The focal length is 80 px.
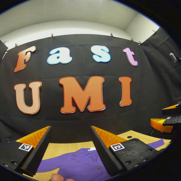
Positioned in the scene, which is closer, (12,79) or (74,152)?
(74,152)

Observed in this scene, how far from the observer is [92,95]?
27.22 inches

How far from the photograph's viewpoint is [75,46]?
719 mm

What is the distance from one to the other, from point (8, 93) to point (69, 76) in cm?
71.4

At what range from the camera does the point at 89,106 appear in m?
0.680

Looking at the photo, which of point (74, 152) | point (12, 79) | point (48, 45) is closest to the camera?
point (74, 152)

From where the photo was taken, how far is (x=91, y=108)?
68.4 cm

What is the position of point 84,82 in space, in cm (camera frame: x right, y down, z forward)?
(-5.2, -7.5, 68.7)

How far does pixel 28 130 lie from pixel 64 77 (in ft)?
2.387

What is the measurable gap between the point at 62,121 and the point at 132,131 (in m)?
0.862

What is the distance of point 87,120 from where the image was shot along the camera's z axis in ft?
2.225

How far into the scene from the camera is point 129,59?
33.05 inches

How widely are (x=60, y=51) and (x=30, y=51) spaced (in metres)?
0.377

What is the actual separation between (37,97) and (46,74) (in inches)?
10.07

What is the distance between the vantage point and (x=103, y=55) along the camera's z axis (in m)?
0.763

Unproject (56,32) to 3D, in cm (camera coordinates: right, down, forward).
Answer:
(-37.7, -89.5, 73.4)

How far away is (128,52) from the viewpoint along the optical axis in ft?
2.799

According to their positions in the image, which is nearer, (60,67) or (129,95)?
(60,67)

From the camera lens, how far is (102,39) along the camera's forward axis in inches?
31.52

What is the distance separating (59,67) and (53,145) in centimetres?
88.3

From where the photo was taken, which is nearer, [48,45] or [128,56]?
[48,45]

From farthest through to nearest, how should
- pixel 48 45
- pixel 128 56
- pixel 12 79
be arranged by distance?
1. pixel 128 56
2. pixel 48 45
3. pixel 12 79

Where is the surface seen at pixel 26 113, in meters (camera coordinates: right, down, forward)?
(-0.588, 0.250, 0.553)
